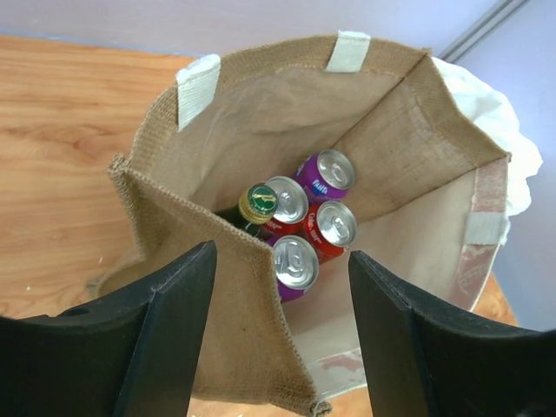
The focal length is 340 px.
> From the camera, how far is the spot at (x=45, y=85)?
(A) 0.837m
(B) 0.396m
B
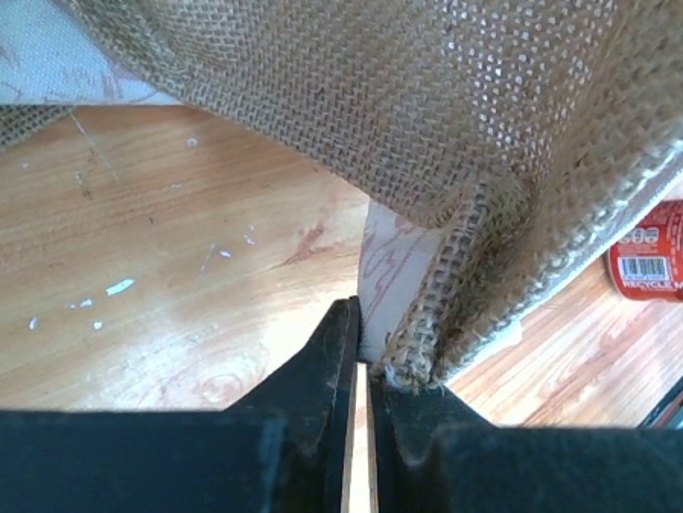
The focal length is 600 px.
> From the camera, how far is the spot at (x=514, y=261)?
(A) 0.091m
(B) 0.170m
A
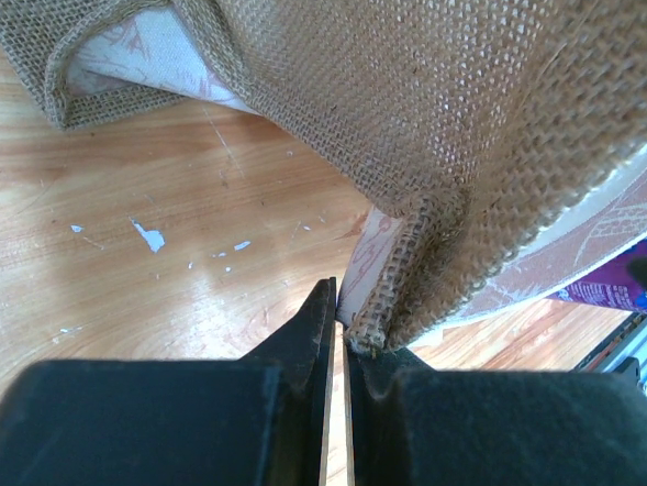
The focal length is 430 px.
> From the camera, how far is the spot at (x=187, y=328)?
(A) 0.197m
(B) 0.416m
A
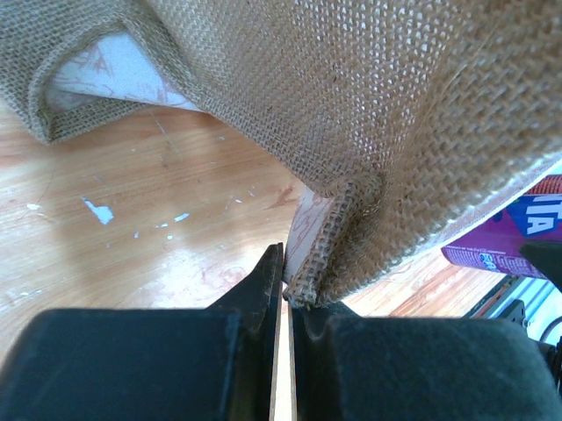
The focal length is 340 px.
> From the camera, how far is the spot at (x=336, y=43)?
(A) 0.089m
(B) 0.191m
A
